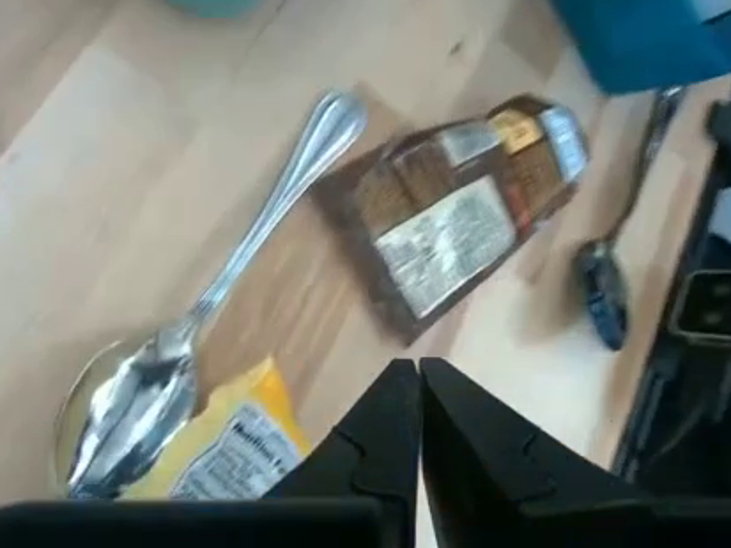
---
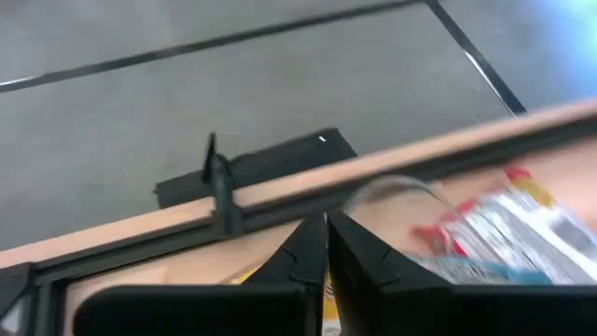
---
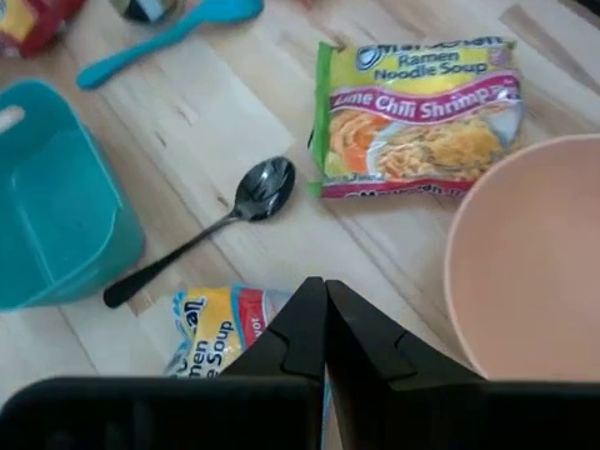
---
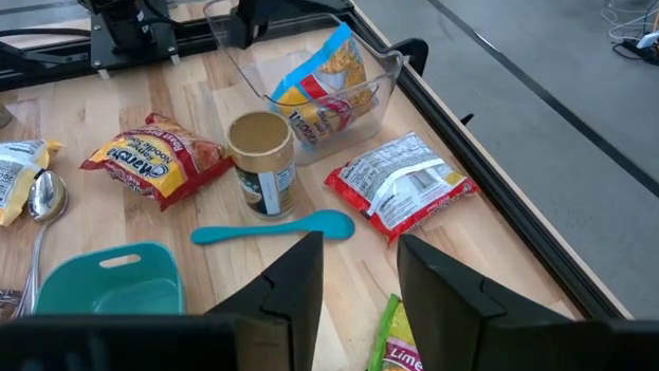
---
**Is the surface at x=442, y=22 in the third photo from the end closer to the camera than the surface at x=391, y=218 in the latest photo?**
Nope

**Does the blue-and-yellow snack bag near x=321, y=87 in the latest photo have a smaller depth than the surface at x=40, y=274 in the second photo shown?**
Nope

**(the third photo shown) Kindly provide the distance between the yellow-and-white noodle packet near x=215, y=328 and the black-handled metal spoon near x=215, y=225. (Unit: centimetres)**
9.0

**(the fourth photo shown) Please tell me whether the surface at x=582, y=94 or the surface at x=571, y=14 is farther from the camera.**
surface at x=571, y=14

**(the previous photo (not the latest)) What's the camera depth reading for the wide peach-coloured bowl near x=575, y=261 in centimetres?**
24.7

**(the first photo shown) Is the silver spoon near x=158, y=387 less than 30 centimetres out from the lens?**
Yep

